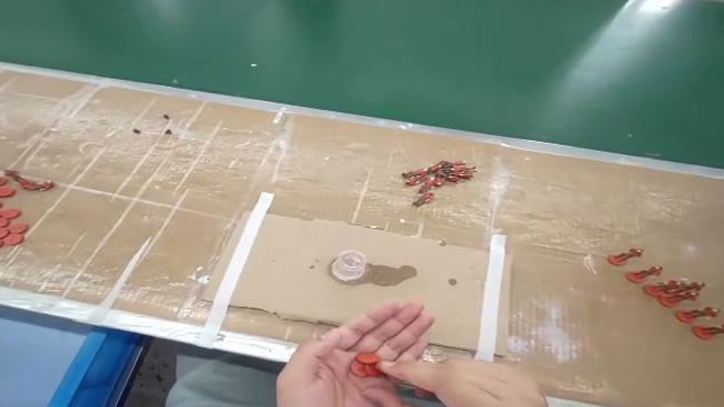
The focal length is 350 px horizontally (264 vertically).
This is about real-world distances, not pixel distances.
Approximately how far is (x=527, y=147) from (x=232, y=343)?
49.5 centimetres

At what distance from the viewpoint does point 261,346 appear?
0.979 feet

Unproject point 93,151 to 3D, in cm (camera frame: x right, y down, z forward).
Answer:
(-34.5, -8.8, 44.5)

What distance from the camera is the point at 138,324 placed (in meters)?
0.300

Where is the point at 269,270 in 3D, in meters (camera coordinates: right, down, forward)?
(-0.096, 0.091, 0.346)

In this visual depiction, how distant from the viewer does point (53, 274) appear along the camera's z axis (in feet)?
1.068

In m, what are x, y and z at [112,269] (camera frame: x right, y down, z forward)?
(-0.265, 0.091, 0.335)

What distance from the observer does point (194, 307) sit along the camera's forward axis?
31.5 centimetres

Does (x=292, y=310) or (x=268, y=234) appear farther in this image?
(x=268, y=234)

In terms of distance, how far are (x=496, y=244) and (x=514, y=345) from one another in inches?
5.73

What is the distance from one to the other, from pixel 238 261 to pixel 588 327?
1.209 feet

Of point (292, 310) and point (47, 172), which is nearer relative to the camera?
point (292, 310)

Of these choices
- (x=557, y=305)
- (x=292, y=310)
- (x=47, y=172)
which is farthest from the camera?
(x=47, y=172)

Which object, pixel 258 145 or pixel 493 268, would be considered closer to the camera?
pixel 493 268

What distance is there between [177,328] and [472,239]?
339 mm

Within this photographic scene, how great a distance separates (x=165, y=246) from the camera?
0.360 meters

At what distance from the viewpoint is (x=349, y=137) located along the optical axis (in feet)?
1.655

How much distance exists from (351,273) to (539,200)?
27.3 centimetres

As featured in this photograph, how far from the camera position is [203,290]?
0.327m

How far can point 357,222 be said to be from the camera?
408 millimetres

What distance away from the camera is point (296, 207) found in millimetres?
413

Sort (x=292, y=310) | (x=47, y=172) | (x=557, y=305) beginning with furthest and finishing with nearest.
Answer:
(x=47, y=172) → (x=557, y=305) → (x=292, y=310)

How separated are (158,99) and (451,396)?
1.913 ft
